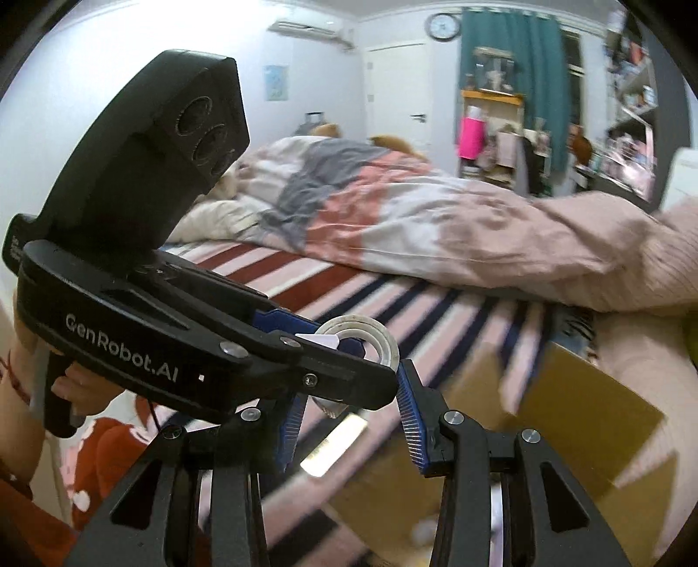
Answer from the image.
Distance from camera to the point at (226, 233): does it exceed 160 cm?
no
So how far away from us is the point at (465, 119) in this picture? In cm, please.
189.9 cm
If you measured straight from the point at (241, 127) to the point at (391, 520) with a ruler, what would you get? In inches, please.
12.3 in
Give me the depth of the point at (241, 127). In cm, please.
8.7 cm
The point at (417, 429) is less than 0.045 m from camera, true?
no
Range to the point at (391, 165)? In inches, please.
26.5 in
